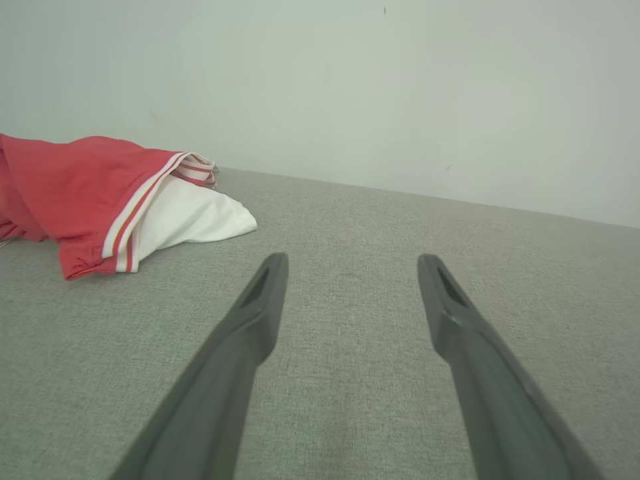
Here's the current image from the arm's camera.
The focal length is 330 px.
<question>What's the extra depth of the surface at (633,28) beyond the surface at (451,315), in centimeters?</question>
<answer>42.7 centimetres</answer>
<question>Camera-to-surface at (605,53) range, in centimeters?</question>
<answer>52.9 centimetres</answer>
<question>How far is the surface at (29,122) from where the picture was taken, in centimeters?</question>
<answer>63.9 centimetres</answer>
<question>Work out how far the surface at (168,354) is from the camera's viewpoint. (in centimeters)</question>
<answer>20.9 centimetres</answer>
